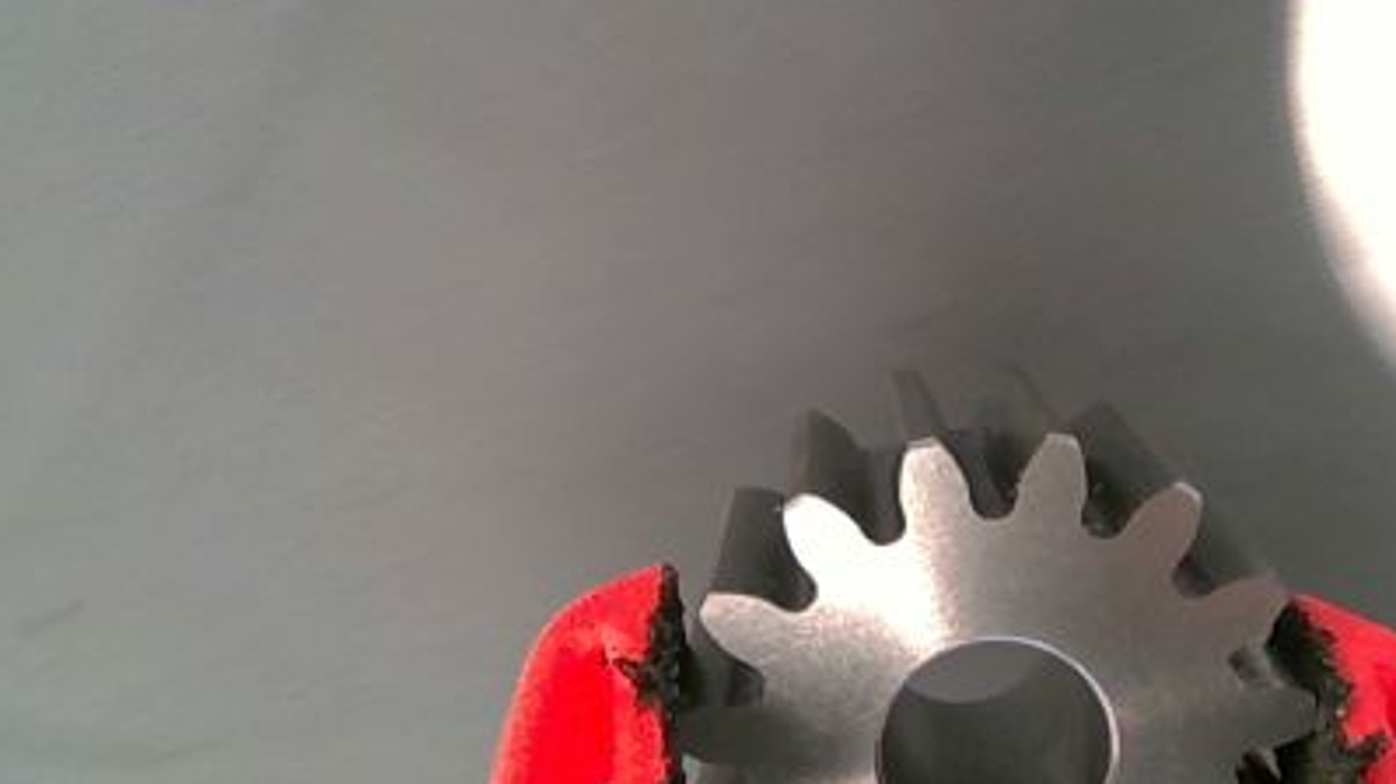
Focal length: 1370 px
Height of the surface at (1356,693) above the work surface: 10 centimetres
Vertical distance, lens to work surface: 18 centimetres
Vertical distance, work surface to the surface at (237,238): 0 centimetres
